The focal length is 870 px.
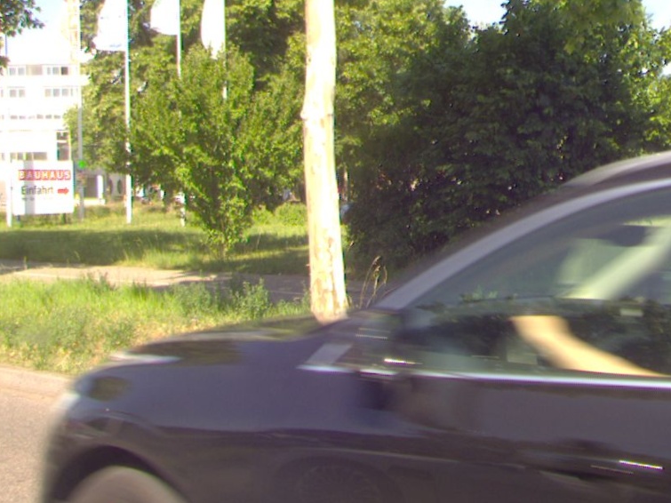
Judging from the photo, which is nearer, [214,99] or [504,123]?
[504,123]

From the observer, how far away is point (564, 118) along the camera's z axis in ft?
47.3

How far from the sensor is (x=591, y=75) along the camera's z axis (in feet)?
46.9

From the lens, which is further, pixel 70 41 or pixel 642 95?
pixel 70 41

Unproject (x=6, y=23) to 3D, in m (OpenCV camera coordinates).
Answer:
(-5.85, -4.01, 16.87)

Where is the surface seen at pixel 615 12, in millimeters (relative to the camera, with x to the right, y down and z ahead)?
(3322, -2718, 9858)

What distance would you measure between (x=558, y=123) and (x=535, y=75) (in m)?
1.05

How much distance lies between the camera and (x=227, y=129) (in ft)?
68.8

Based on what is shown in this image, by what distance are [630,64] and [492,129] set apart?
121 inches

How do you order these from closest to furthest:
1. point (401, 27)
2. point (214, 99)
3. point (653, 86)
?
point (653, 86)
point (214, 99)
point (401, 27)

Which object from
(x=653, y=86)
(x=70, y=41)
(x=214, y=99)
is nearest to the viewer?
(x=653, y=86)

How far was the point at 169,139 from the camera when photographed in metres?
21.8

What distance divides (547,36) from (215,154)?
9.47m

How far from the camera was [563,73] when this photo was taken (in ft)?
44.4

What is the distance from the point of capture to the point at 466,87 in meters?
14.0

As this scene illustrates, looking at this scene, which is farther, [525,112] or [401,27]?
[401,27]

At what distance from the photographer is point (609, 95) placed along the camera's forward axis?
14.6 meters

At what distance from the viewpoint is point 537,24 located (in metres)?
14.7

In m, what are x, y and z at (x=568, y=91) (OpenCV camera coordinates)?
(3.71, -2.43, 13.36)

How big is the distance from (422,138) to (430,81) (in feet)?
8.13

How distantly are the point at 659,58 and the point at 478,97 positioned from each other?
11.6 feet

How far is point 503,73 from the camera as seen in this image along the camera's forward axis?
44.4 ft

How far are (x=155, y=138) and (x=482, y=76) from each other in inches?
363
